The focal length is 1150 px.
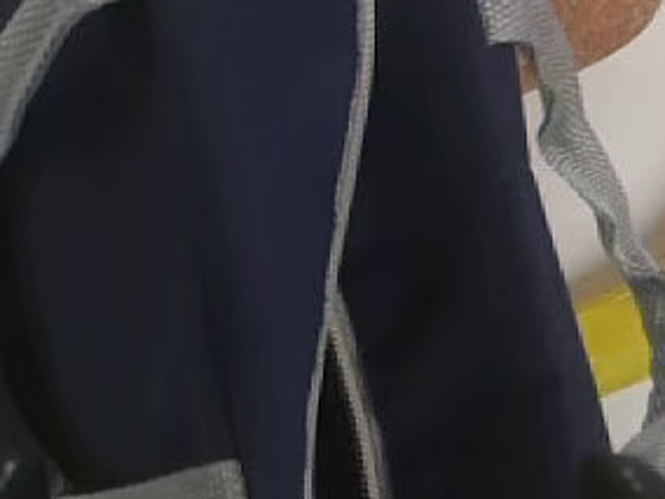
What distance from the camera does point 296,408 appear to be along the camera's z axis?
0.156 meters

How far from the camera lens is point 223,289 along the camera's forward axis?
15.9 cm

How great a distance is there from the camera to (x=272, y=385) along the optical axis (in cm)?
15.7

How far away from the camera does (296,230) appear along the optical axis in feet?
0.520

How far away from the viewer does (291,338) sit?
157 millimetres

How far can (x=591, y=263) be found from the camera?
0.369 meters

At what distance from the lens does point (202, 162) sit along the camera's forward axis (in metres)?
0.161
